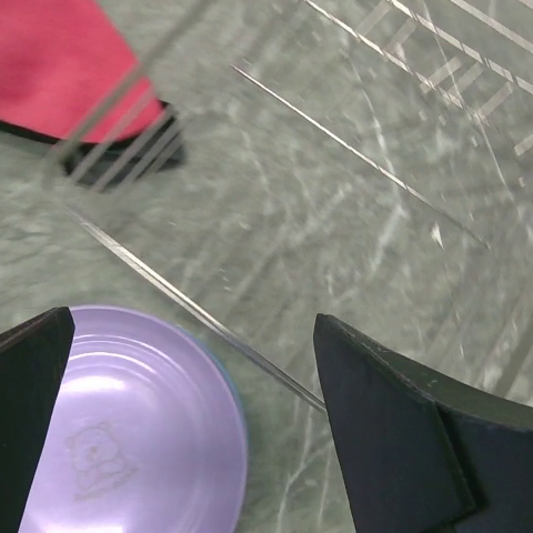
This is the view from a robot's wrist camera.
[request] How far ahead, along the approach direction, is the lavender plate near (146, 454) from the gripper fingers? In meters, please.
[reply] 0.008 meters
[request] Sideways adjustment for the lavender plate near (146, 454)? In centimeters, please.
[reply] Left: 3.7 centimeters
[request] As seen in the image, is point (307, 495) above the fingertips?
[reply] No
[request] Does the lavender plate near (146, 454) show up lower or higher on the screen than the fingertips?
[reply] Lower
